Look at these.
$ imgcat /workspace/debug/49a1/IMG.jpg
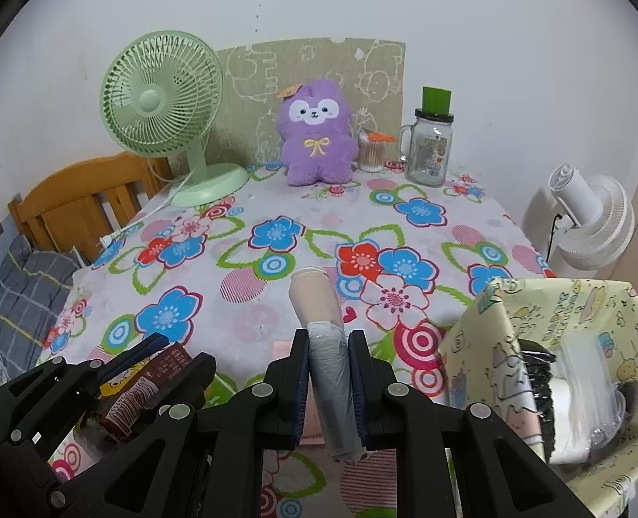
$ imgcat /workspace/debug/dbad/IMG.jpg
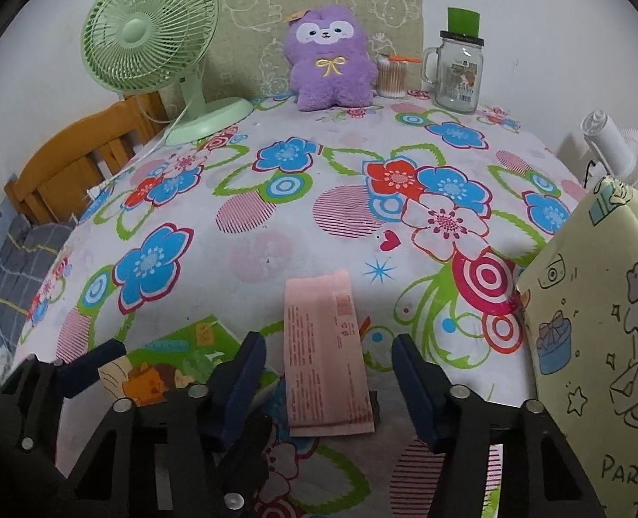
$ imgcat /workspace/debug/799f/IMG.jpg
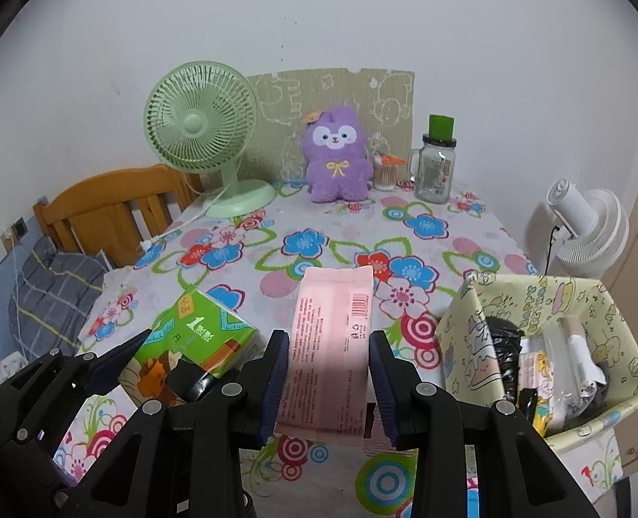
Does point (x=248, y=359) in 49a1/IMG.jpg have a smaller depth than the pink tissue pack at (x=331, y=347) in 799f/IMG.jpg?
Nope

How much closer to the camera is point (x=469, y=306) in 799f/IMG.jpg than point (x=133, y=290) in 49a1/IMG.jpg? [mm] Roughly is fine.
103mm

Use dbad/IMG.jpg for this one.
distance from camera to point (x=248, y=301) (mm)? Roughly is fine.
161mm

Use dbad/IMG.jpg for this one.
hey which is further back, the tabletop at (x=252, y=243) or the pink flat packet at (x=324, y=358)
The tabletop

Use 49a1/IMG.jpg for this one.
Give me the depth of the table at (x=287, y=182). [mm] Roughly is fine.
490mm

